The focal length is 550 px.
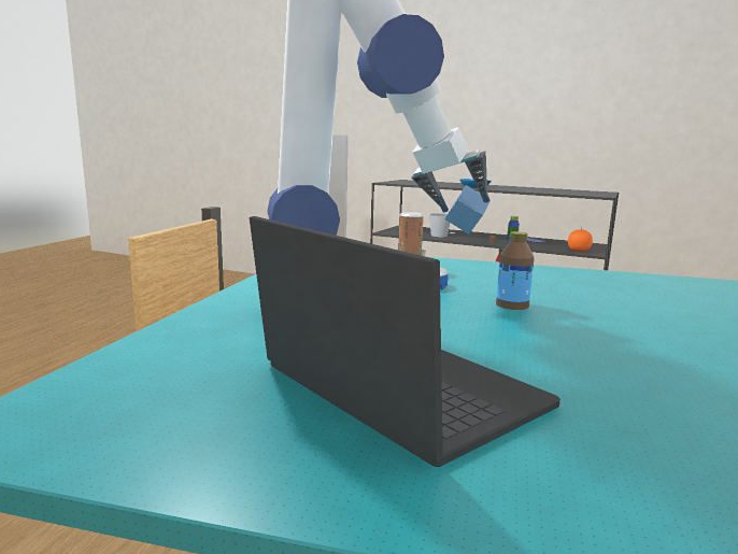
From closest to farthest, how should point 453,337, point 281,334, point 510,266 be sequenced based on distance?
1. point 281,334
2. point 453,337
3. point 510,266

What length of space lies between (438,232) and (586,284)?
98.8cm

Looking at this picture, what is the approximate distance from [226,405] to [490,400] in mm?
288

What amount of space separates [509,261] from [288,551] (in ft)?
2.265

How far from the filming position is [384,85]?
848 mm

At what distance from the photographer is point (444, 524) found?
1.361 feet

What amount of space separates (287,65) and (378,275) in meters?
0.517

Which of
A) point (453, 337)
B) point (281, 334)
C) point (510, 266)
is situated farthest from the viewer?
point (510, 266)

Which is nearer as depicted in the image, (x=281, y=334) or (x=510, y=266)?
(x=281, y=334)

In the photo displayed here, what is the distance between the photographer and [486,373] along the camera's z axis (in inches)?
26.36

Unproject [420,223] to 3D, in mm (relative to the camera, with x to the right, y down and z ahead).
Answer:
(114, -119, 1222)

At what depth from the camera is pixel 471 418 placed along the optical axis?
21.79 inches

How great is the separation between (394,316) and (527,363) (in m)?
0.332

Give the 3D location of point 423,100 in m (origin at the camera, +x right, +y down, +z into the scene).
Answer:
(0.086, -0.278, 0.874)

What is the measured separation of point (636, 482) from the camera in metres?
0.473

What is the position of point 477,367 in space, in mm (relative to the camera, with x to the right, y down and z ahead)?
(137, 114, 689)

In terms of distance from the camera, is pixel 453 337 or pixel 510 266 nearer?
pixel 453 337

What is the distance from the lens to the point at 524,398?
604mm

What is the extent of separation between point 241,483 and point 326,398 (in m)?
0.167

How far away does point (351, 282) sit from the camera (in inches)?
20.49

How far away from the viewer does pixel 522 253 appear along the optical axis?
967mm

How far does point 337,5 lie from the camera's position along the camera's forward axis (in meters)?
0.850

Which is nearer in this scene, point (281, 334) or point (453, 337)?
point (281, 334)
